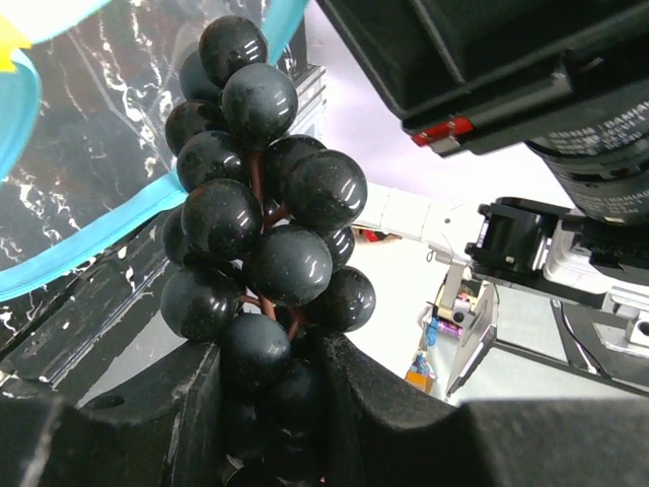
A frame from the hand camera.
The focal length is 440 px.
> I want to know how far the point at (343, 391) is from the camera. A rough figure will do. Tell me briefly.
The camera is 4 inches from the point at (343, 391).
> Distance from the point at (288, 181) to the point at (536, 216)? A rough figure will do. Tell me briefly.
approx 17 inches
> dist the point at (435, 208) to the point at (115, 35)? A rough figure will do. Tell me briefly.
Roughly 15 inches in a straight line.
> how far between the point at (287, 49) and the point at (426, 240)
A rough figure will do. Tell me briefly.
They're about 15 inches apart.
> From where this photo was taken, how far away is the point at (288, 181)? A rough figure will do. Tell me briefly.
Looks like 4 inches.
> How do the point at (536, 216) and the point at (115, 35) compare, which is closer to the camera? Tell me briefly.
The closer one is the point at (115, 35).
